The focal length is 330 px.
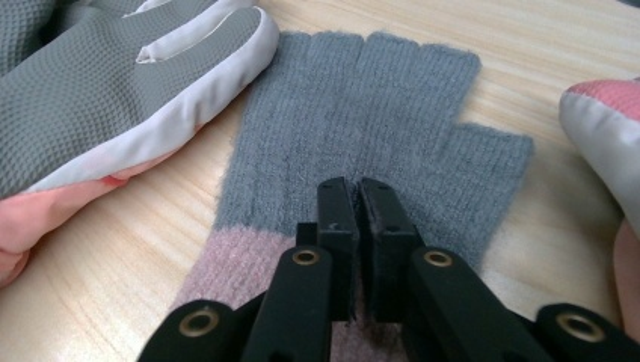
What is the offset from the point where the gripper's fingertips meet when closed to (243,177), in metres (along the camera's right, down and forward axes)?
(-0.035, -0.008, 0.003)

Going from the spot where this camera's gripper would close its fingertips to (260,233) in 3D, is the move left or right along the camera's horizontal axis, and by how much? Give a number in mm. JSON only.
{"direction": "left", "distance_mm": 26}

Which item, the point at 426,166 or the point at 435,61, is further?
the point at 435,61

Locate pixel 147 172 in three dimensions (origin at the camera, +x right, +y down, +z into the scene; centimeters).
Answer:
(-7.0, -0.3, 13.3)

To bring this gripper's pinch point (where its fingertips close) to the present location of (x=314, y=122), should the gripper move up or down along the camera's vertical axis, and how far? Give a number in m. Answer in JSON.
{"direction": "up", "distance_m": 0.028}

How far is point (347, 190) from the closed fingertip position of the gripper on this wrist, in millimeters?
17

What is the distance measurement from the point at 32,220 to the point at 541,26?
0.217 meters

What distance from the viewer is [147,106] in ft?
0.378

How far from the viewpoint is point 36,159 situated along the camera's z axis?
0.101 metres

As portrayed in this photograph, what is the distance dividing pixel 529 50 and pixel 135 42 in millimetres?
166

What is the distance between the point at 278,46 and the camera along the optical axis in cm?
15.3

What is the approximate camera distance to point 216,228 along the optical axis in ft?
0.361

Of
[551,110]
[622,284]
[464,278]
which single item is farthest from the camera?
[551,110]

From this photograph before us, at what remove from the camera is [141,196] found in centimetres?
12.8

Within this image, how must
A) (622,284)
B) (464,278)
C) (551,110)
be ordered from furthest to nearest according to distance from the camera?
(551,110) → (622,284) → (464,278)

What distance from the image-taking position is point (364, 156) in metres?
0.113

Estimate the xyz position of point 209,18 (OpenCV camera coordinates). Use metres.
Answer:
(-0.045, -0.067, 0.134)

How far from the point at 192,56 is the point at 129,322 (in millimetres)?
97

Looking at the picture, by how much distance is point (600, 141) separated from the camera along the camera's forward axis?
0.296ft

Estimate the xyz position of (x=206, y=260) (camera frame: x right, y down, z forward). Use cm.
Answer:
(-3.5, 2.4, 10.0)

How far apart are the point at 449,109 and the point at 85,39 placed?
0.134m

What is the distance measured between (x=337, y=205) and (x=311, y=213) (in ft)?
0.060

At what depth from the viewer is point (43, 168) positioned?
0.332 feet

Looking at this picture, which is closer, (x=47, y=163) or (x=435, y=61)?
(x=47, y=163)

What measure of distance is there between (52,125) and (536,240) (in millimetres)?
164

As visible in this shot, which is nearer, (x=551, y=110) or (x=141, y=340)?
(x=141, y=340)

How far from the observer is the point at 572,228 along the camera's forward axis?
112 mm
